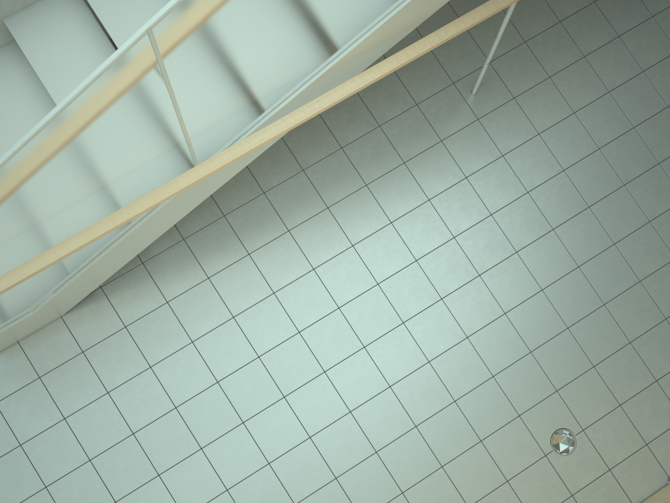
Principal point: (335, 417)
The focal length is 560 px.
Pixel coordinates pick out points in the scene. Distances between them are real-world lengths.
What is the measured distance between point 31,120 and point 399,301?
2610 mm

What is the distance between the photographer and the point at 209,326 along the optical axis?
3.76 m

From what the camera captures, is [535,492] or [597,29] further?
[597,29]

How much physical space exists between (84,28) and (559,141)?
10.7ft

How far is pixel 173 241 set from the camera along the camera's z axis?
381 centimetres

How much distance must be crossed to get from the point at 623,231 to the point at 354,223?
6.36 feet

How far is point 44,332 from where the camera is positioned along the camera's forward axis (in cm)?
370

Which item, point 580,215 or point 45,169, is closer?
point 45,169

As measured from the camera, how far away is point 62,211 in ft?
9.25

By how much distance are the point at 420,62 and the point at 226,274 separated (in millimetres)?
2116

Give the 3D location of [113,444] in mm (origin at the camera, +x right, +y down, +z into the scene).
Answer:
(-1455, 173, 3651)

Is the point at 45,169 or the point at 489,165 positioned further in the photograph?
the point at 489,165

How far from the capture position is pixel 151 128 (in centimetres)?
265

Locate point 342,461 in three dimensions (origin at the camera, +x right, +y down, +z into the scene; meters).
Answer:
(0.05, 0.29, 3.72)

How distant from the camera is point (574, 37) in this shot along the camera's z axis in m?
4.13

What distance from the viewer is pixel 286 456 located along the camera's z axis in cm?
370

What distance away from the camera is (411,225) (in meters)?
3.91

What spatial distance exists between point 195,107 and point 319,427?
1.97 metres

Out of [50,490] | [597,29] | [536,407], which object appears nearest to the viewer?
[50,490]

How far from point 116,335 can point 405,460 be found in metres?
2.11

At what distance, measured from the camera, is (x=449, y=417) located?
3.79m

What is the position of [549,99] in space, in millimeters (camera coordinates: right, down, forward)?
(1569, -2332, 4069)

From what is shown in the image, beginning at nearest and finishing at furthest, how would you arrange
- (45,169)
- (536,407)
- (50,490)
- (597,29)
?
(45,169)
(50,490)
(536,407)
(597,29)
